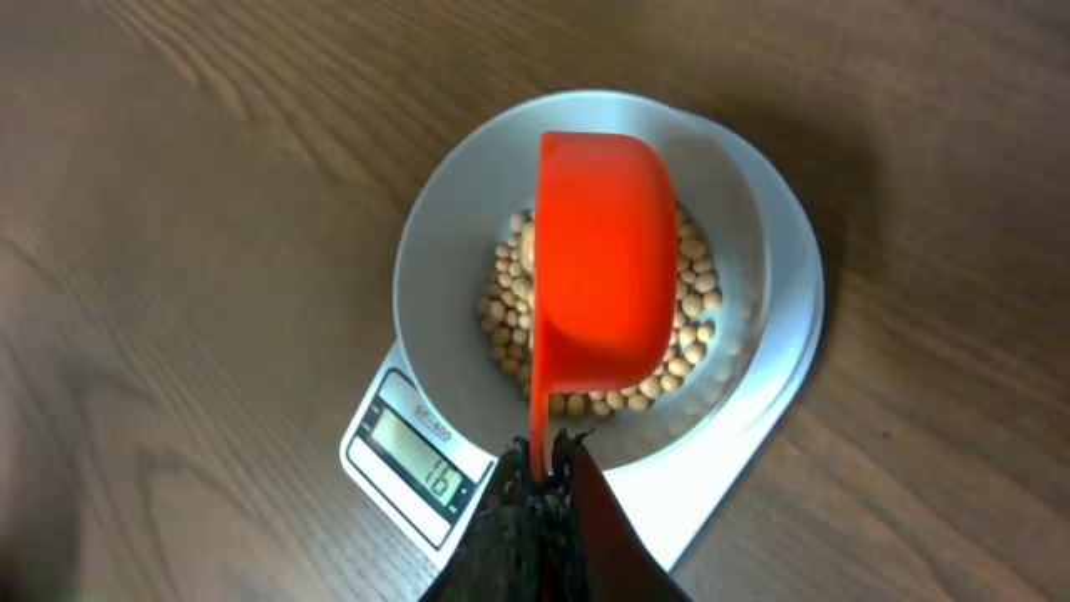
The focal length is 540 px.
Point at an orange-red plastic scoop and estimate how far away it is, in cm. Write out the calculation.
Pixel: (604, 199)
Edge pixels: (536, 305), (675, 308)
Size in the image = sqrt((675 - 536)^2 + (308 - 305)^2) = 139 px
Actual size: about 2.7 cm
Distance = focal length * actual size / size in the image = 540 * 2.7 / 139 = 10.5 cm
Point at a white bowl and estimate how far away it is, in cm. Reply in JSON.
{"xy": [480, 184], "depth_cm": 19.9}
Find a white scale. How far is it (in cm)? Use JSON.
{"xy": [413, 465], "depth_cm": 25.0}
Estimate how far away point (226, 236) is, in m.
0.34
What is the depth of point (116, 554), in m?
0.34
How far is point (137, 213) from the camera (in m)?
0.38
